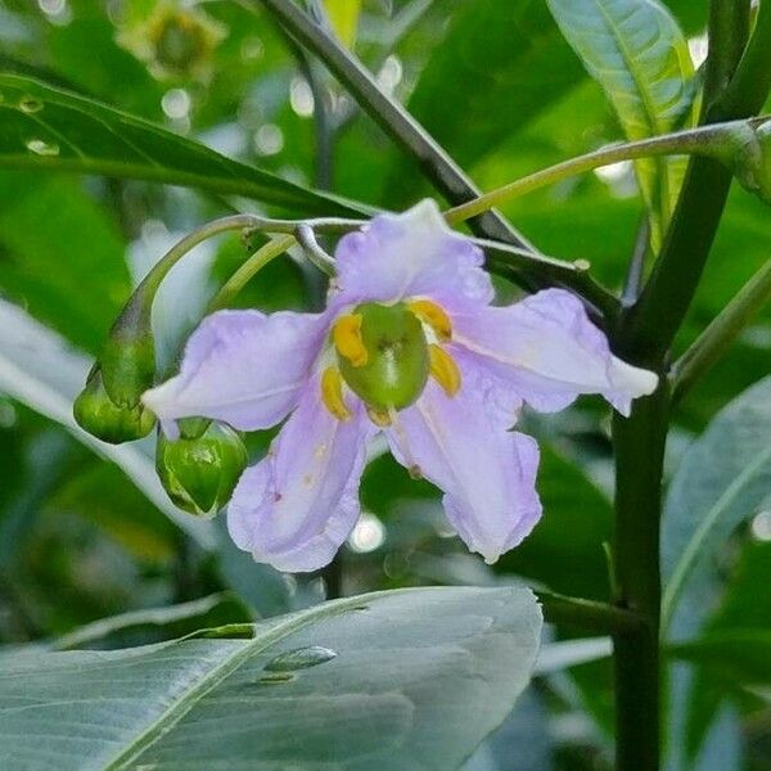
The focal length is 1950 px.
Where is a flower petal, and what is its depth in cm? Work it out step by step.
Position in the image: (548, 354)
Edges: (452, 320), (653, 389)
Span in the image = sqrt((653 - 452)^2 + (389 - 320)^2) = 213 px
Physical span ≈ 1.6 cm
Depth = focal length * physical span / span in the image = 1950 * 1.6 / 213 = 14.6 cm
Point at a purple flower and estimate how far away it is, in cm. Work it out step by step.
Position in the image: (397, 389)
Edges: (166, 424), (605, 343)
Span in the image = sqrt((605 - 166)^2 + (424 - 343)^2) = 446 px
Physical span ≈ 3.5 cm
Depth = focal length * physical span / span in the image = 1950 * 3.5 / 446 = 15.3 cm
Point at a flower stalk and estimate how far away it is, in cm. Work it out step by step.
Position in the image: (650, 147)
Edges: (447, 211), (761, 121)
Span in the image = sqrt((761 - 447)^2 + (211 - 121)^2) = 327 px
Physical span ≈ 2.3 cm
Depth = focal length * physical span / span in the image = 1950 * 2.3 / 327 = 13.7 cm
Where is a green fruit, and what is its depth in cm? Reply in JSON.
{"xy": [388, 357], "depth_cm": 15.4}
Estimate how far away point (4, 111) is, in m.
0.169
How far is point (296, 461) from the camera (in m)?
0.158
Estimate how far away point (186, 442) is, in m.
0.148
